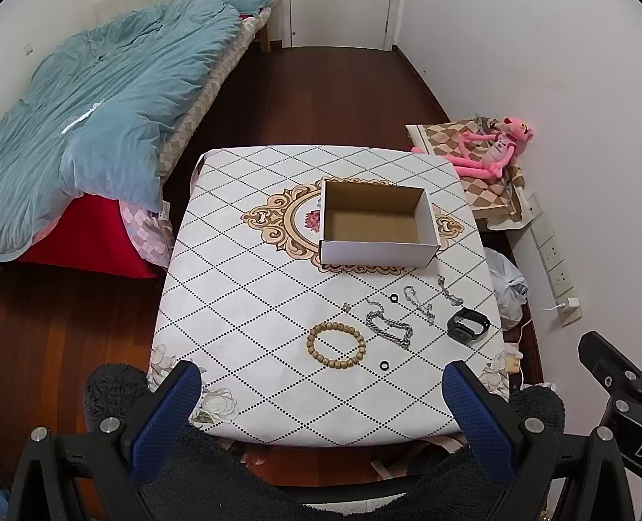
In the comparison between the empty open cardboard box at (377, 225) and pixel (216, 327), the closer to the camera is pixel (216, 327).
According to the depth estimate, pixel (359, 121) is 142.8 centimeters from the camera.
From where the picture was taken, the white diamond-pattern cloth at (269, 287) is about 45.2 centimeters away.
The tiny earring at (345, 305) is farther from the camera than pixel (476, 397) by 35.4 centimeters.
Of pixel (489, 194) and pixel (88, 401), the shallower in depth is pixel (88, 401).
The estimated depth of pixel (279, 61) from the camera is 186.6 centimeters.
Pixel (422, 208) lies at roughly 48.1 centimeters from the camera.
